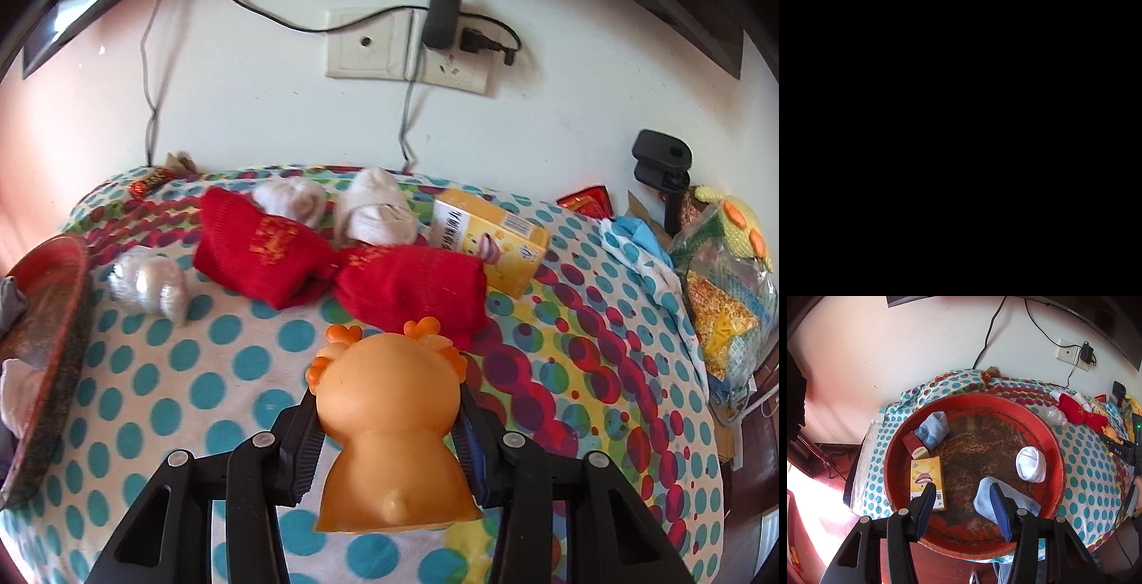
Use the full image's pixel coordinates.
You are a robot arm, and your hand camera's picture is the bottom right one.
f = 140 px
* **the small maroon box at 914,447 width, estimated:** 3.0 cm
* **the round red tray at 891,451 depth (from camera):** 22.5 cm
